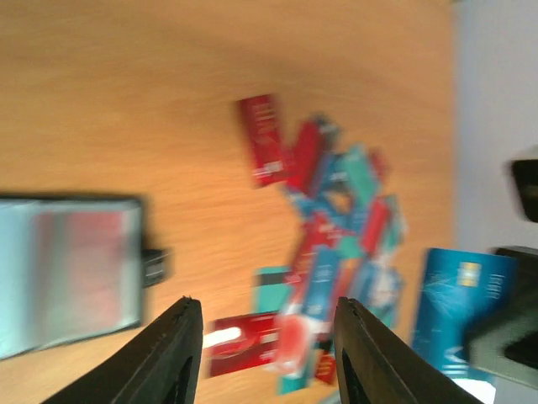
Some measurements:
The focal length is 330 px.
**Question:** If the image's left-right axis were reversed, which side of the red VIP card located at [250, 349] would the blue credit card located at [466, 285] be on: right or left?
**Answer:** left

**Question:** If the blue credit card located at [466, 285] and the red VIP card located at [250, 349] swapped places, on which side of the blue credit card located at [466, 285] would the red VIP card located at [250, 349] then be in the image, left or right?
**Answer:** right

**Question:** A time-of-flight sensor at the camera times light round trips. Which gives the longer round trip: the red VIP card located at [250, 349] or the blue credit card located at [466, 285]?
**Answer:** the red VIP card

